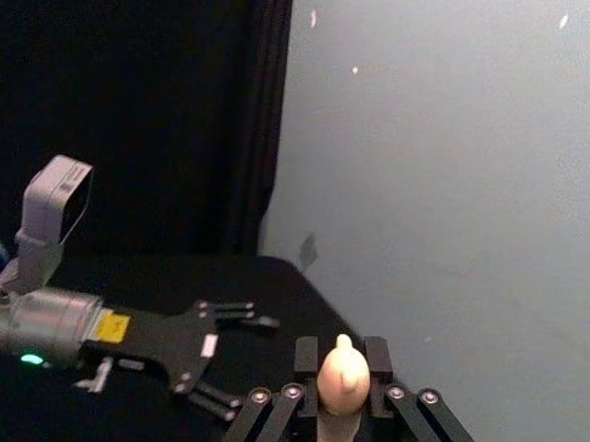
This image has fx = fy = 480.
Depth to the surface at [86, 409], please. (in mm)
487
Please compute the straight-line distance between the surface at [488, 216] and the surface at [488, 302]. (in mm)
90
Guess how far the surface at [488, 302] is from the lens. (in mm)
491
From the viewpoint of this shot, is the surface at [488, 216] under 900 mm away? Return a boolean.
True
Work out how far the surface at [507, 278] is from the camera's viewpoint. (in mm)
467
